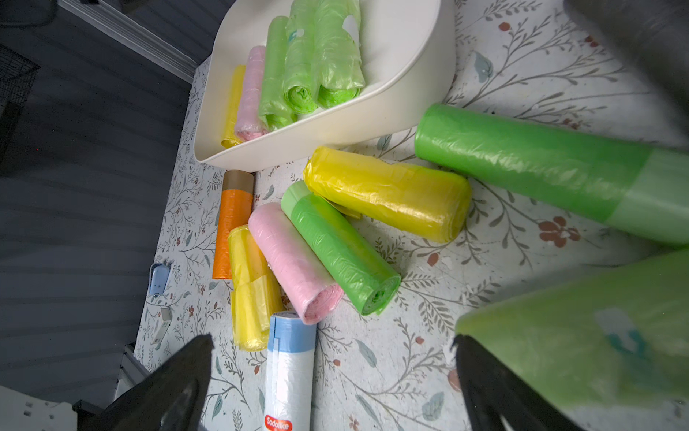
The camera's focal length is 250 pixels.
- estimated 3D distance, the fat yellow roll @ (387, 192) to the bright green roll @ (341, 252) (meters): 0.061
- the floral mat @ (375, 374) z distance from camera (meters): 0.218
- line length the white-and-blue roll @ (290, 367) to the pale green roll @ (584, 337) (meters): 0.209
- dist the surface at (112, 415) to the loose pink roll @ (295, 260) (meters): 0.177
